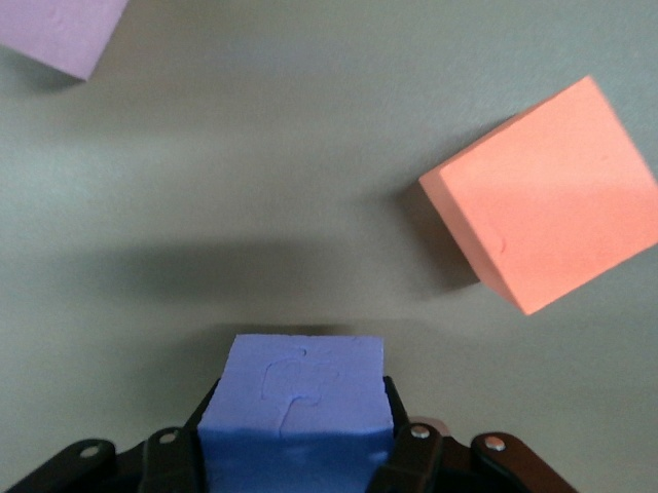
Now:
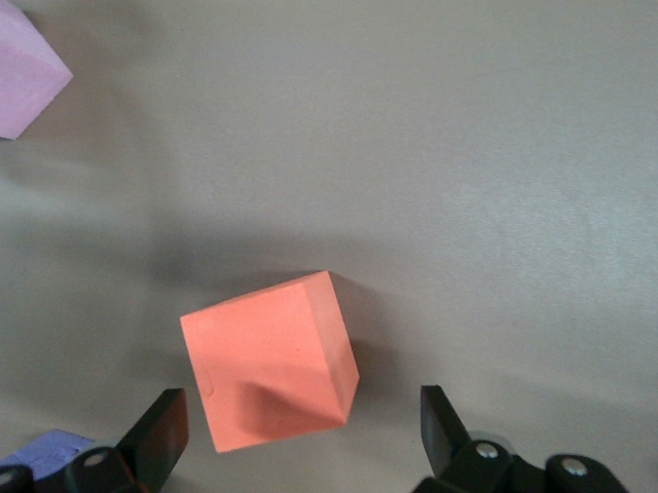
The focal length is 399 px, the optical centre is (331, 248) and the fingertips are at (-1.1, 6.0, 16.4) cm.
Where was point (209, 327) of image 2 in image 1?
[481, 169]
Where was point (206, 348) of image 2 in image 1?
[483, 196]
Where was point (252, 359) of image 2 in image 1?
[546, 189]
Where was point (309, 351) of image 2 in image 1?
[620, 155]
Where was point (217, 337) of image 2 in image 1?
[494, 177]
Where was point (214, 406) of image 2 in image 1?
[510, 261]
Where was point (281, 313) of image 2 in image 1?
[570, 120]
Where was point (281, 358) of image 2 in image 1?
[583, 175]
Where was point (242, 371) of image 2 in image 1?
[536, 207]
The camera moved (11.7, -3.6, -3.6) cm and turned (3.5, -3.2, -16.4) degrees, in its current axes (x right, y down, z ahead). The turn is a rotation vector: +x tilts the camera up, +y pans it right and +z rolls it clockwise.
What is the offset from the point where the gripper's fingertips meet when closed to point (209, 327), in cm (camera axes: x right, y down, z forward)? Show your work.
Same point in image 1: (481, 169)
Lens distortion: small
With the camera's turn undone = (481, 169) rotated by (-3.5, 3.2, 16.4) degrees = (519, 241)
Parallax in x = 519 - 209 = 310 px
Pixels from centre = 519 - 331 = 188 px
Depth = (focal length · move right - pixels from centre · move ahead) / parallax = (399 · 11.7 - 188 · (-3.6)) / 310 = (4668.3 - (-676.8)) / 310 = 5345.1 / 310 = 17.2 cm
Right of the camera = (x - centre x) · depth / focal length = (209 - 331) · 17.2 / 399 = -5.3 cm
Down from the camera = (y - centre y) · depth / focal length = (327 - 248) · 17.2 / 399 = 3.4 cm
From the fingertips = (right, down, depth) - fingertips = (-5.3, 3.4, 17.2) - (-1.1, 6.0, 16.4) = (-4.2, -2.6, 0.8) cm
Between the fingers? no
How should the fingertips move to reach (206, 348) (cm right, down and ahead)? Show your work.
Same point in image 1: (483, 196)
Lens distortion: small
With the camera's turn undone = (483, 196) rotated by (-3.5, 3.2, 16.4) degrees = (514, 268)
Parallax in x = 514 - 206 = 308 px
Pixels from centre = 514 - 331 = 183 px
Depth = (focal length · move right - pixels from centre · move ahead) / parallax = (399 · 11.7 - 183 · (-3.6)) / 308 = (4668.3 - (-658.8)) / 308 = 5327.1 / 308 = 17.3 cm
Right of the camera = (x - centre x) · depth / focal length = (206 - 331) · 17.3 / 399 = -5.4 cm
Down from the camera = (y - centre y) · depth / focal length = (348 - 248) · 17.3 / 399 = 4.3 cm
From the fingertips = (right, down, depth) - fingertips = (-5.4, 4.3, 17.3) - (-1.1, 6.0, 16.4) = (-4.3, -1.7, 0.9) cm
Between the fingers? maybe
